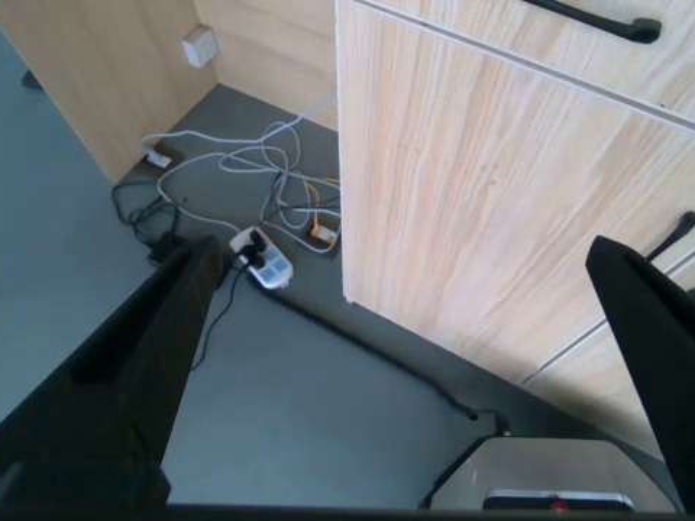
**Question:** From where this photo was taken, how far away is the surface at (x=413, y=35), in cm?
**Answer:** Depth: 46.0 cm.

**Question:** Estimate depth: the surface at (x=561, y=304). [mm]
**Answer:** Roughly 678 mm.

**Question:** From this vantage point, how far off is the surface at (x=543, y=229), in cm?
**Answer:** It's about 57.4 cm away.

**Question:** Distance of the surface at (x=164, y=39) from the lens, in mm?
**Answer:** Its depth is about 1139 mm.

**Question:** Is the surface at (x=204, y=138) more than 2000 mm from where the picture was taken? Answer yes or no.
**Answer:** No.

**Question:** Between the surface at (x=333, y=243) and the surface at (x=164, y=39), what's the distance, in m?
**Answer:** Roughly 0.612 m in a straight line.

